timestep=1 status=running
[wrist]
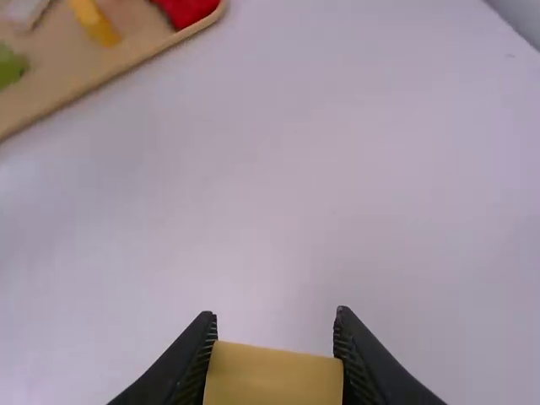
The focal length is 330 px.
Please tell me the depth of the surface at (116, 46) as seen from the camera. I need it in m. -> 0.340 m
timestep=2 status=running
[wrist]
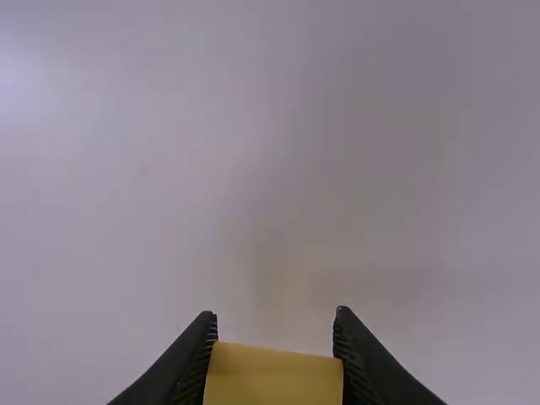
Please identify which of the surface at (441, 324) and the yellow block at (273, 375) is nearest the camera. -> The yellow block at (273, 375)
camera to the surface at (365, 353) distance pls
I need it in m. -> 0.066 m
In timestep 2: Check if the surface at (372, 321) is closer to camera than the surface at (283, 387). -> No
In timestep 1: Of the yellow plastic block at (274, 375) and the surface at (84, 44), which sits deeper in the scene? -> The surface at (84, 44)
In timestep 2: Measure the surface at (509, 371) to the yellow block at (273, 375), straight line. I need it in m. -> 0.106 m
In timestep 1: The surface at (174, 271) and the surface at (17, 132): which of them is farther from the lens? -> The surface at (17, 132)
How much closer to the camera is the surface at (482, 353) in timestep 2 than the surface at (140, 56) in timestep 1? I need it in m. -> 0.195 m
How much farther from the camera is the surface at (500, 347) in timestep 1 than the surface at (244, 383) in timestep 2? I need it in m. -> 0.144 m
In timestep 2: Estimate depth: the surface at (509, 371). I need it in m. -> 0.128 m
